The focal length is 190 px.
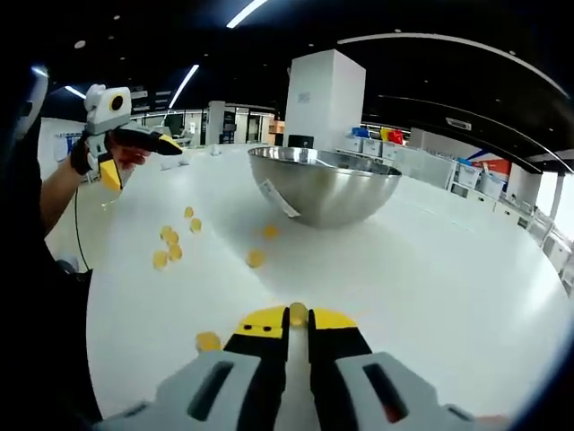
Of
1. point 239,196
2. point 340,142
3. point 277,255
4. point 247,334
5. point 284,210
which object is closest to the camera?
point 247,334

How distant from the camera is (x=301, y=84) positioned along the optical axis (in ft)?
9.194

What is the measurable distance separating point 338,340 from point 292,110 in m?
3.618

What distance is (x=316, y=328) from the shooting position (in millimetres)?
85

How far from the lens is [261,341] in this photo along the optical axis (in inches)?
2.59

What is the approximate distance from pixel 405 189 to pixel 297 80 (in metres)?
3.345

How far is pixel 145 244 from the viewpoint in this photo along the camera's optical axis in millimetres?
163

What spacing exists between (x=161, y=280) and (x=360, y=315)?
163 millimetres

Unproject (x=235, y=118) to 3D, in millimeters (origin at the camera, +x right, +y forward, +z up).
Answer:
(-2102, 5690, 3421)

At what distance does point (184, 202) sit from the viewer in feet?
0.928

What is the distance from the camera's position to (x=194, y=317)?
4.03 inches

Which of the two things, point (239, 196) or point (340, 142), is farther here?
point (340, 142)

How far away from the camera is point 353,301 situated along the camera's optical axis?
133 mm

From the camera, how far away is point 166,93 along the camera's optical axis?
411.4 centimetres

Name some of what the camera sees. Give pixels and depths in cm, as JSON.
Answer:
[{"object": "white table", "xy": [447, 270], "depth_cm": 16.6}]

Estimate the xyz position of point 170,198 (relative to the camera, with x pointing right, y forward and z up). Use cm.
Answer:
(-23.0, 29.2, 3.3)

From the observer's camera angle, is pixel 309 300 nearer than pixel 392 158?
Yes

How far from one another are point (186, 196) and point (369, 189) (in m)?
0.307
